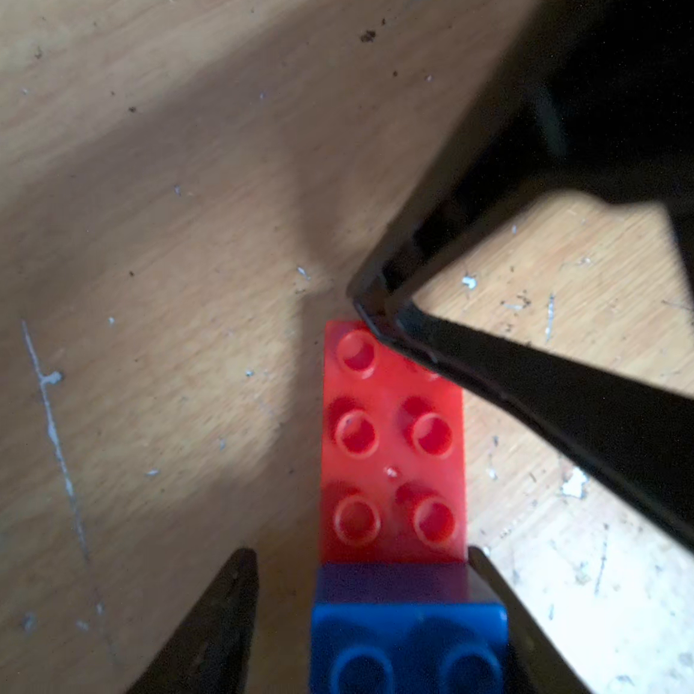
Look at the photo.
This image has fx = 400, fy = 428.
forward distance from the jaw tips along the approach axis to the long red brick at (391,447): 0.7 centimetres
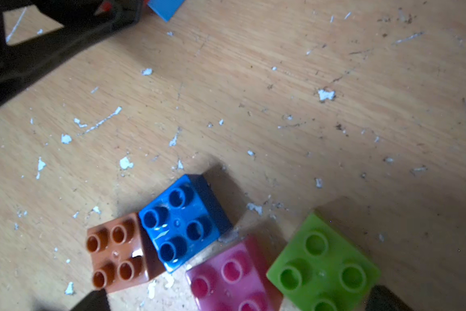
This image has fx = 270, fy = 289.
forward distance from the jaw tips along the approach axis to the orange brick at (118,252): 3.5 centimetres
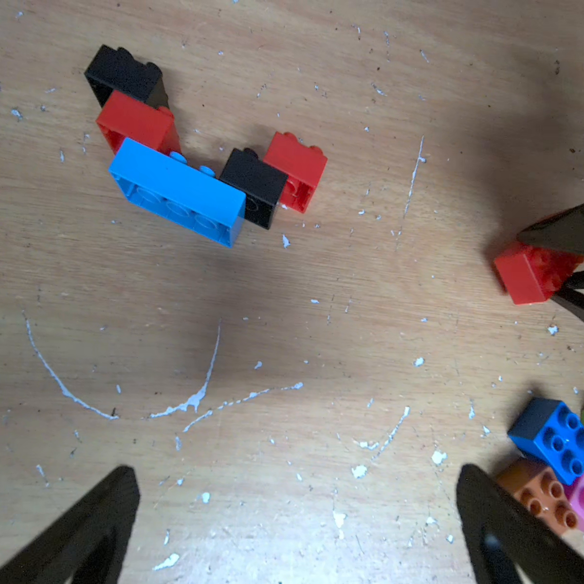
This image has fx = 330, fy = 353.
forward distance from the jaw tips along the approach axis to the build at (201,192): 10.3 centimetres
